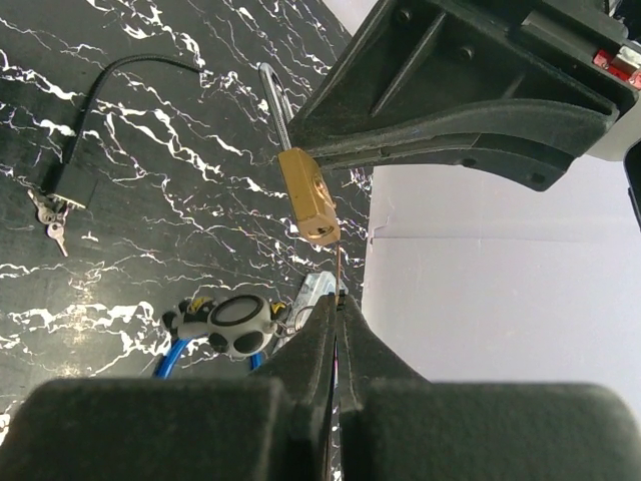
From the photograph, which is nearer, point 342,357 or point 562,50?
point 342,357

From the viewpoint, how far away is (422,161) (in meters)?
0.185

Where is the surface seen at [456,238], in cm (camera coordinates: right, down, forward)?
(26.6, -0.3, 83.6)

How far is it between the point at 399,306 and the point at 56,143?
654mm

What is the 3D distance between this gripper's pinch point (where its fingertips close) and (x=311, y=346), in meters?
0.054

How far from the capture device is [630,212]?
681 millimetres

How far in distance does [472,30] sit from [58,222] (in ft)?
1.277

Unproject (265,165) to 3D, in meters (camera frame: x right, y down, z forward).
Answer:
(-0.079, -0.110, 0.646)

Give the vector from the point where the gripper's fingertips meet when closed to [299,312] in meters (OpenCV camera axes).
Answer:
(-0.037, 0.093, 0.542)

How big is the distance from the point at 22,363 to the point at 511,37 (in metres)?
0.433

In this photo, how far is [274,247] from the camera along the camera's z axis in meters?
0.661

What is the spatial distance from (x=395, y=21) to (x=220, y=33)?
1.552 feet

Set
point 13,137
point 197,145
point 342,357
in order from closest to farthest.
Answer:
point 342,357 < point 13,137 < point 197,145

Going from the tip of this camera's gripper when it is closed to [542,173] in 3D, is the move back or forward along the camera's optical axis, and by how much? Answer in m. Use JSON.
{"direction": "forward", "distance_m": 0.037}

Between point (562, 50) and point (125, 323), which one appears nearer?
point (562, 50)

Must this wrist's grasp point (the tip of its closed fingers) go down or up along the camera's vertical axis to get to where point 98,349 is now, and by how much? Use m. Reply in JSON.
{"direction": "down", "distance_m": 0.087}

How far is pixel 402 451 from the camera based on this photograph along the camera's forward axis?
0.100 ft

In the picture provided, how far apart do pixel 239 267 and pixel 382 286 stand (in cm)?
39.0

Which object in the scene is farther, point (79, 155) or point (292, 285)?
point (292, 285)

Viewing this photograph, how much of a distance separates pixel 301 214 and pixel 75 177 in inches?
13.55

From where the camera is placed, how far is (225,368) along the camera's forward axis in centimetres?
57.5

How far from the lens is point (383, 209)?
3.075ft

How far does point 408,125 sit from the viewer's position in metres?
0.163

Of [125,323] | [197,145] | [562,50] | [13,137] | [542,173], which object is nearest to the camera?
[562,50]

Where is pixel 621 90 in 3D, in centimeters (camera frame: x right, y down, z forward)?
(10.6, -5.3, 14.8)

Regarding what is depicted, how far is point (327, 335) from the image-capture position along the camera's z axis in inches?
4.05

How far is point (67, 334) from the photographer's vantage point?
410mm
